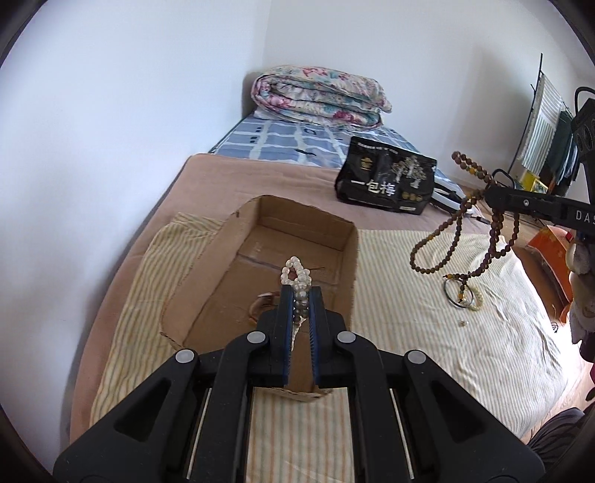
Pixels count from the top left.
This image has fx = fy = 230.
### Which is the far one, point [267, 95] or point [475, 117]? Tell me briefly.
I think point [475, 117].

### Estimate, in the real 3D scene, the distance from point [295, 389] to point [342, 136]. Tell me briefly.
My estimate is 104.8 cm.

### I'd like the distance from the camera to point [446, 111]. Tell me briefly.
It's 139.4 cm away.

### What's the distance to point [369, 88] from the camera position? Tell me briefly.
Point [369, 88] sits about 95.7 cm away.

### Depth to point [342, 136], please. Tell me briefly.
It's 101.0 cm away.

